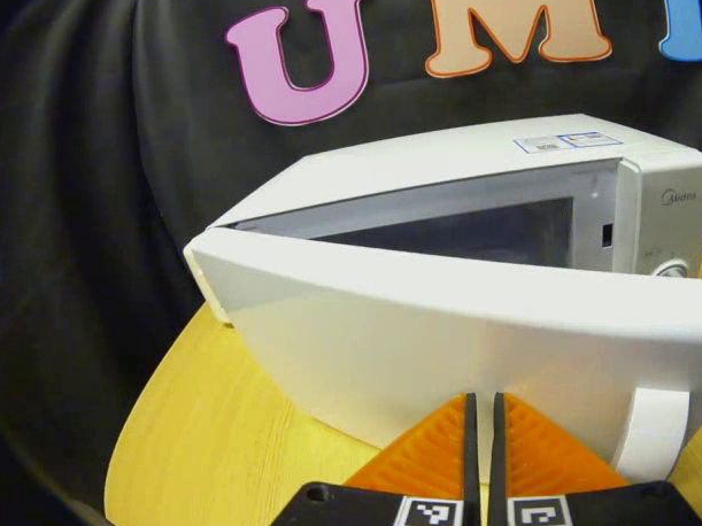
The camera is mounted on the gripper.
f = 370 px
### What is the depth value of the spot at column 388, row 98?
57.7 centimetres.

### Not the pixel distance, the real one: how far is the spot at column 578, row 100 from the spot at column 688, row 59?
28.2 centimetres.

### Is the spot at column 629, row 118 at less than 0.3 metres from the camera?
Nope.

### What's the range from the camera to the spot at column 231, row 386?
44.8 centimetres.

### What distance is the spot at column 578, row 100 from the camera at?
48.7 centimetres.

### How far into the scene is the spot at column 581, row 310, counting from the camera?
9.4 centimetres.

